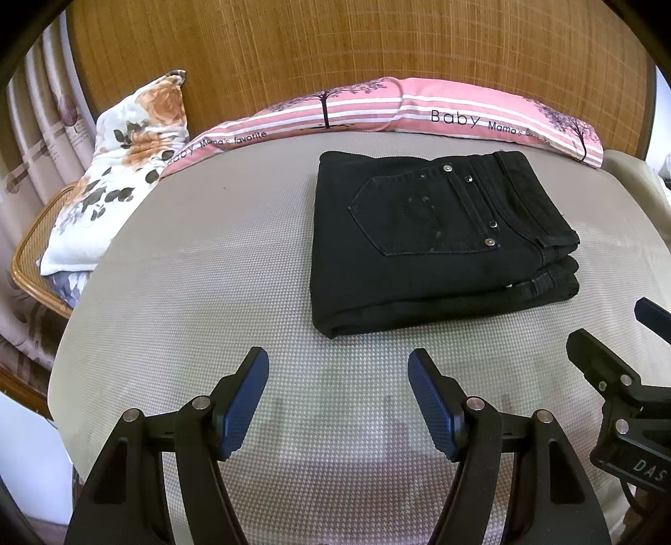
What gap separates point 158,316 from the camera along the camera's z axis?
0.235 m

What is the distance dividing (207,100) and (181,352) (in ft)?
2.232

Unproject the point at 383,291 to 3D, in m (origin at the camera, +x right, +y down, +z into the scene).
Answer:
(0.035, 0.006, 0.191)

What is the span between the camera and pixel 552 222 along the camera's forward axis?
0.584ft

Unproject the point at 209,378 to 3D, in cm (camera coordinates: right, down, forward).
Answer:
(-10.7, 8.0, 18.8)

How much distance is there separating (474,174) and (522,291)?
14.2cm

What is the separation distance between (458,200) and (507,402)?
0.192 meters

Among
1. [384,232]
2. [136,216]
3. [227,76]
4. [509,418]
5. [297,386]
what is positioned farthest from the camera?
[227,76]

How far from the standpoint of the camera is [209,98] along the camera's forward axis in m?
0.508

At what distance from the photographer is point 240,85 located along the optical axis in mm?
489

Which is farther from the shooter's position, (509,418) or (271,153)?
(271,153)

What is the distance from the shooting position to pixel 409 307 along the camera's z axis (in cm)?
18.1

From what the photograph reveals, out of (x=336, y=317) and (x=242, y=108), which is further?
(x=242, y=108)

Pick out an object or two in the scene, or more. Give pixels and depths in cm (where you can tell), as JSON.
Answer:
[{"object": "long pink striped pillow", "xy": [420, 109], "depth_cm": 36.3}, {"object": "grey woven mattress", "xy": [201, 302], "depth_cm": 23.8}, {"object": "white floral pillow", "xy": [122, 168]}, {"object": "black denim pants", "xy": [436, 243], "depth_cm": 21.2}, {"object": "woven bamboo headboard", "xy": [357, 46]}]

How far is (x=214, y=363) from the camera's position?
19.7cm

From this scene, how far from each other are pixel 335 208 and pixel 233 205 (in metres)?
0.174

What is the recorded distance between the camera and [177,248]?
0.980 feet

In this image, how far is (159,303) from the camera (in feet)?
0.805
